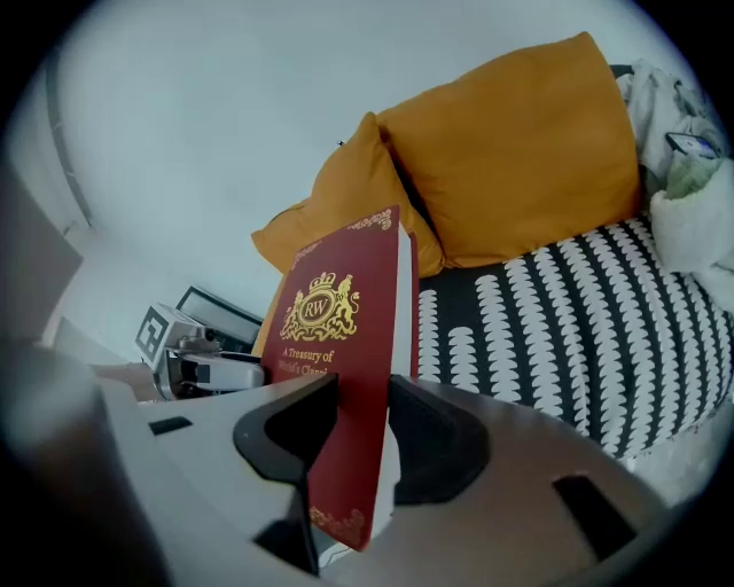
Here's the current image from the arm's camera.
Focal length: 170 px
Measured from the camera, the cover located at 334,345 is 4.7 inches away.
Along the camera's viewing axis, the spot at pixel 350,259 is 5.5 inches out.
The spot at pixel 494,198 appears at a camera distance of 9.2 inches.
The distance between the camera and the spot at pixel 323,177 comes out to 11.9 inches.
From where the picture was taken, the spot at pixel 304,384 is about 3.2 inches away.
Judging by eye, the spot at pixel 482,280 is 12.8 inches from the camera.
